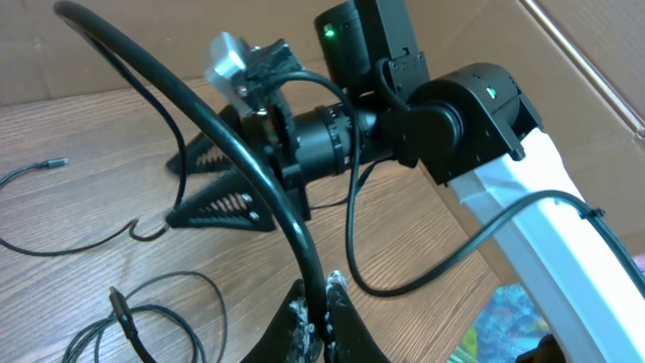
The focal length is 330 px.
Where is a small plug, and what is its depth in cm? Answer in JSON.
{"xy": [117, 298], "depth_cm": 47.2}
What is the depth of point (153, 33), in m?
0.57
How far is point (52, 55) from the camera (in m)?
0.51
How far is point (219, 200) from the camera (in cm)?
24.0
